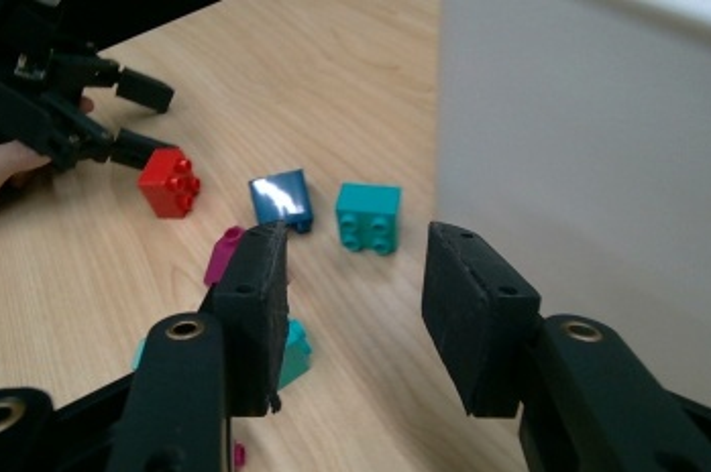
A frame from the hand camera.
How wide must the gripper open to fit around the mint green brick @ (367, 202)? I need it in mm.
30 mm
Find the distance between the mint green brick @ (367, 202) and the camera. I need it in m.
0.225 m
